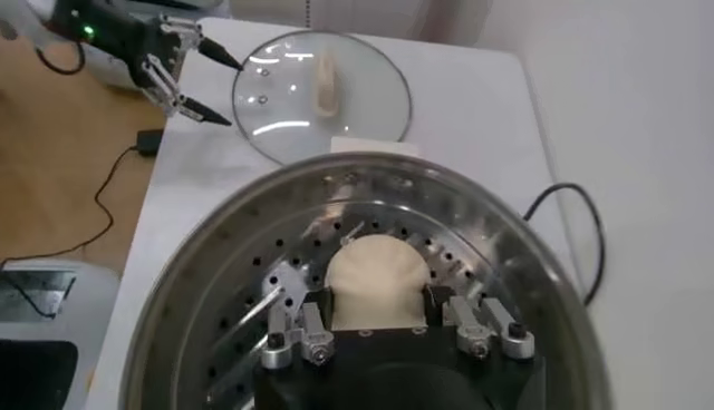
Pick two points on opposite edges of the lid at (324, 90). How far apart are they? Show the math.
True span ≈ 28.2 cm
Endpoints: (233, 109), (402, 75)
Span in pixels = √((402 − 233)² + (109 − 75)²) = 172 px
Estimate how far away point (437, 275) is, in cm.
32.8
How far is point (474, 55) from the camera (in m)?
0.68
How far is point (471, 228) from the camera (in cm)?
32.4
